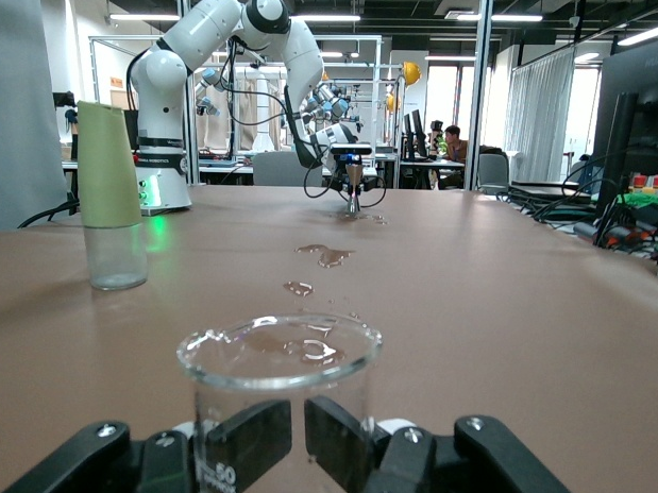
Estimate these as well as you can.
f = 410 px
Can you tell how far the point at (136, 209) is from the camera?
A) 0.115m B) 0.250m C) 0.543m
C)
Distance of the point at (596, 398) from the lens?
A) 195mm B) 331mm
B)
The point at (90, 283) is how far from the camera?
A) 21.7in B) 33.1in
A)
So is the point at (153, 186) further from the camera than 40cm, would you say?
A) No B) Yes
B)
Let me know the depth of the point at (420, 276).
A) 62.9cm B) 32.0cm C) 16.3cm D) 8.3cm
A)
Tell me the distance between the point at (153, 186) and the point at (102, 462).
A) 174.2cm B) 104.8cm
B)
